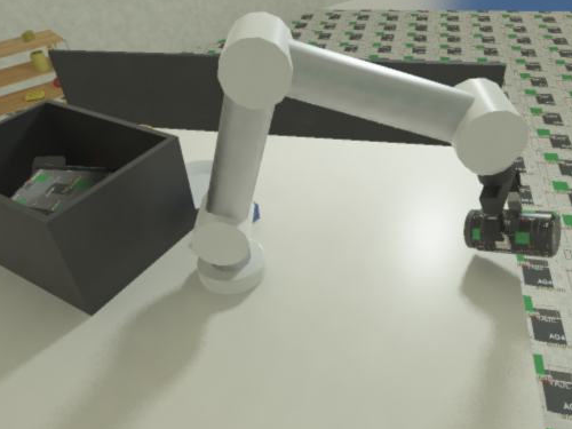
The jar at [519, 232] and pixel [275, 253] differ in depth, and the closer of them is the jar at [519, 232].
Pixel [376, 384] and pixel [7, 233] differ in depth, and the closer of them is pixel [376, 384].
Relative to the camera, pixel [254, 246] sits at a depth of 968 millimetres.
